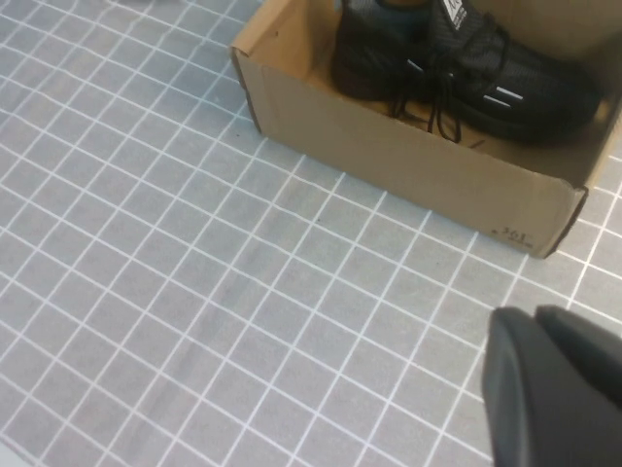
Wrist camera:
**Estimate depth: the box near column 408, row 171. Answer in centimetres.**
52.3 cm

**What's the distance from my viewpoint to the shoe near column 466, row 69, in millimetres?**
553 mm

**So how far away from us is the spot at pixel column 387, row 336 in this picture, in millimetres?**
522 mm

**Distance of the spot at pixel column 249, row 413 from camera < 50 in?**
yes

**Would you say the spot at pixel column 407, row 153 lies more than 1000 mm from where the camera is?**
no

